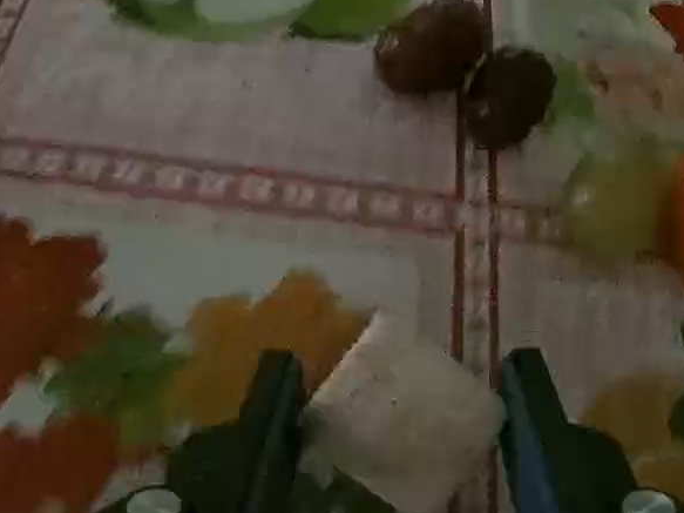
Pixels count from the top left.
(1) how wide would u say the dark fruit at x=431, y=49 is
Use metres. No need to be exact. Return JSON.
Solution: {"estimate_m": 0.03}
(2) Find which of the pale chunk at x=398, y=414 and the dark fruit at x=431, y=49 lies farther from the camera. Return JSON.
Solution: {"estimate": "dark fruit"}
